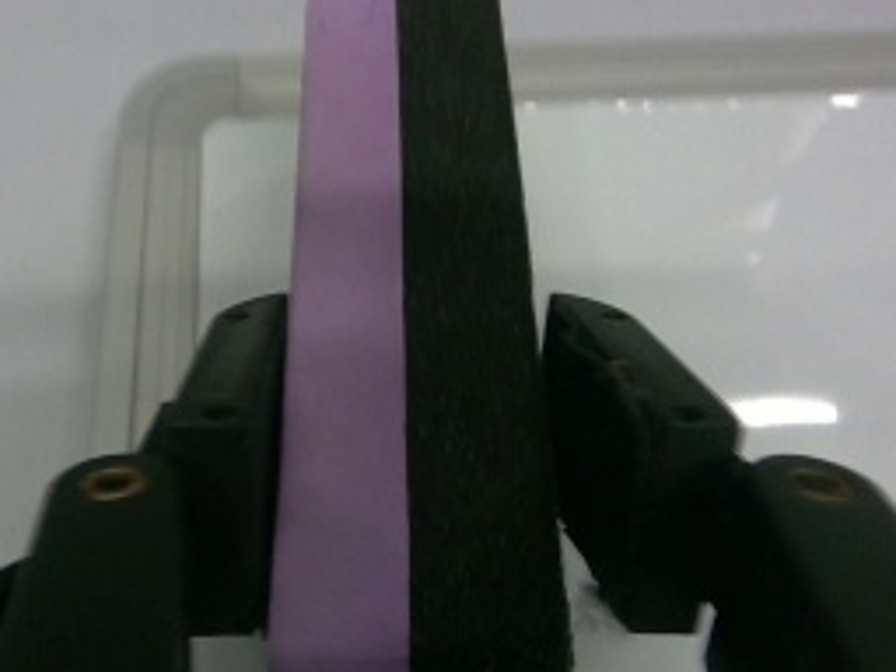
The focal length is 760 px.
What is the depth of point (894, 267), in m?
0.149
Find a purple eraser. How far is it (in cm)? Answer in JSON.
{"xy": [337, 593], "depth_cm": 6.4}
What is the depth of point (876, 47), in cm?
17.6
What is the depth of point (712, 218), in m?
0.154
